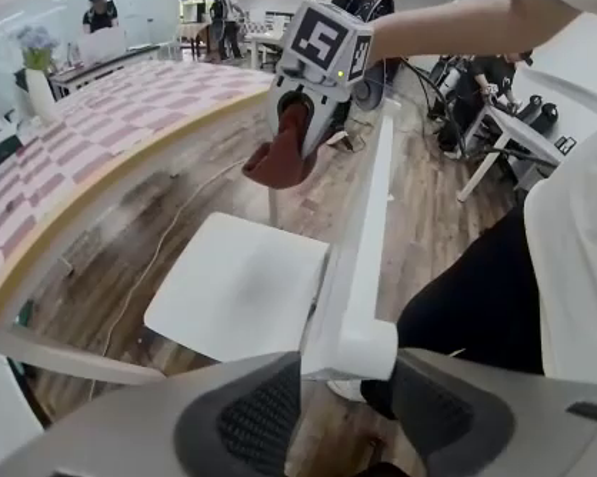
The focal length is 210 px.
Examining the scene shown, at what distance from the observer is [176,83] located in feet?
1.905

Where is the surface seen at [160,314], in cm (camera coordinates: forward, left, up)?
(49.8, 35.5, -18.7)

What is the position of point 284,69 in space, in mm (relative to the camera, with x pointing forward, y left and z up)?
(222, 23, 200)

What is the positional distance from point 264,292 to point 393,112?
1.656ft

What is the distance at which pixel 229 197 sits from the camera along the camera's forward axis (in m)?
1.400

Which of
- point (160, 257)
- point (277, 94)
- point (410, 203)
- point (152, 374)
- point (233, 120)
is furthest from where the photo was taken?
point (410, 203)

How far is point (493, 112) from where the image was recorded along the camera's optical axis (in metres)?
1.265

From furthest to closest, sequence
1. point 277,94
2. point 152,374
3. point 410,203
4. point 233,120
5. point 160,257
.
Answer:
1. point 410,203
2. point 160,257
3. point 152,374
4. point 233,120
5. point 277,94

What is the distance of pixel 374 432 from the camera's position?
2.108 ft

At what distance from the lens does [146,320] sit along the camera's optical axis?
483mm

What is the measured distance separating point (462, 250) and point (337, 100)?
148.6 cm

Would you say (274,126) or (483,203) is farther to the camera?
(483,203)

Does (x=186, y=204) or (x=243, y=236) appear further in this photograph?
(x=186, y=204)

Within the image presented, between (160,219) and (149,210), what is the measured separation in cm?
13.3

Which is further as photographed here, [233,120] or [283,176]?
[233,120]

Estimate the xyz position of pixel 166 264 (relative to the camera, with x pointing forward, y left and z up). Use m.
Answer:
(1.067, 0.695, -0.130)

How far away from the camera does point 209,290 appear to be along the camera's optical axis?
0.556m

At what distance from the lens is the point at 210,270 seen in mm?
594

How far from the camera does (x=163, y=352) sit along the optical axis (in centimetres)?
82.2

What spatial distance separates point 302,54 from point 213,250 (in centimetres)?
55.6

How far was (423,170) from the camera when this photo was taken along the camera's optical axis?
1.792m

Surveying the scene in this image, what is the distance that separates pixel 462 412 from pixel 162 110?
675mm

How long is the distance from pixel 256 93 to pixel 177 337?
64.5cm
